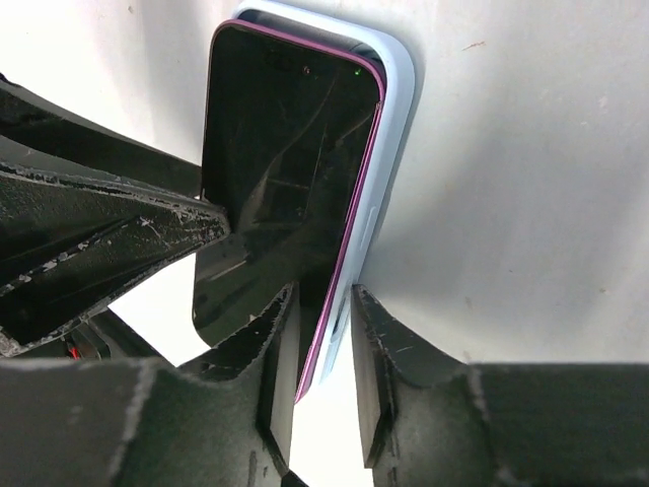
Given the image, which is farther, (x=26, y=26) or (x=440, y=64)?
(x=26, y=26)

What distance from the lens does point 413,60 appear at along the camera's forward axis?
0.366 feet

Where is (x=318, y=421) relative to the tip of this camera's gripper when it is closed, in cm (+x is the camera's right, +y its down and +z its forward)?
(-0.4, 7.1, 4.7)

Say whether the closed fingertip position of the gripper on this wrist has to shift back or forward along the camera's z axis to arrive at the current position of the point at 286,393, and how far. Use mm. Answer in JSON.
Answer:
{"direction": "back", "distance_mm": 43}

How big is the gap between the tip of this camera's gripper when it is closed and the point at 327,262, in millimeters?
17

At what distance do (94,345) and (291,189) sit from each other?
13.89 inches

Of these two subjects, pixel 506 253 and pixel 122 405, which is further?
pixel 506 253

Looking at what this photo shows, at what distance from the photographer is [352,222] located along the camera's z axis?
0.126 meters

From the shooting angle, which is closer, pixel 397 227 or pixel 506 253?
pixel 506 253

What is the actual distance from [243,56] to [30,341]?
0.383 ft

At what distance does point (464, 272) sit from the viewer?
122 millimetres

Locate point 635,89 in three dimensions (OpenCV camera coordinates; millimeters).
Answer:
(65, -33, 83)

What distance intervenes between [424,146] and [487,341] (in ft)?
0.208

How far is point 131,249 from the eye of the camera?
0.140 meters

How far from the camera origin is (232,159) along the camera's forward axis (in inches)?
5.86

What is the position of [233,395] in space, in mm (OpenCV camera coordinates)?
(-12, 19, 49)

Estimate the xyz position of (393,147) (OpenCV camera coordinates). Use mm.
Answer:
(19, -30, 119)

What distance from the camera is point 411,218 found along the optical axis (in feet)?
0.419

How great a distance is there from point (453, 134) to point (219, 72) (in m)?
0.084

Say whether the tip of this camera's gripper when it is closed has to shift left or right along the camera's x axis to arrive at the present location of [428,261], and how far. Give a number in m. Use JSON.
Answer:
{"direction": "right", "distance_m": 0.033}

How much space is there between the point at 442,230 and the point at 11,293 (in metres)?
0.139

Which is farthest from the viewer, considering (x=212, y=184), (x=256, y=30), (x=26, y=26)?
(x=26, y=26)

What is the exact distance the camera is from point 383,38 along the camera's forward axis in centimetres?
11.0

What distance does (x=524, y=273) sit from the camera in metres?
0.110

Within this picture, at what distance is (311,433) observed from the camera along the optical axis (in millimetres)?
204

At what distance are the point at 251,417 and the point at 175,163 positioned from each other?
0.140m

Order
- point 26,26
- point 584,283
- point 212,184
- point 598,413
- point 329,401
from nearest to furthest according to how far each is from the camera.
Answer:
point 598,413
point 584,283
point 212,184
point 329,401
point 26,26
